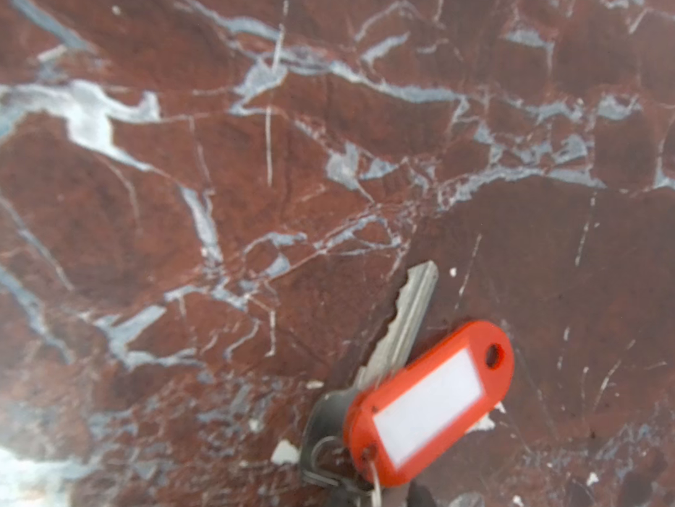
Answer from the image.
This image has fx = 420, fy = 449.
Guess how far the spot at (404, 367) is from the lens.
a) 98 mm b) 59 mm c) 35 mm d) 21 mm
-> a)
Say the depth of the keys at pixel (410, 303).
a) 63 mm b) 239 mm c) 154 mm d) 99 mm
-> d)
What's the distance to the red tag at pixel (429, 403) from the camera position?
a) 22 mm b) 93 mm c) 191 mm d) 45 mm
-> b)
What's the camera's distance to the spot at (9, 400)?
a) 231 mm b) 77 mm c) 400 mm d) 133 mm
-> b)
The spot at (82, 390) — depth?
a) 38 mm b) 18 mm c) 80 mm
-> c)
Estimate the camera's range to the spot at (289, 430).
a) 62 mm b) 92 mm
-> b)
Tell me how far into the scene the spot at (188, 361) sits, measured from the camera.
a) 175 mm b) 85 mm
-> b)
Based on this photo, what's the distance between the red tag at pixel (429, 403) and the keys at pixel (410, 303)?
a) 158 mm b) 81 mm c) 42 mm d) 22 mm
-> d)
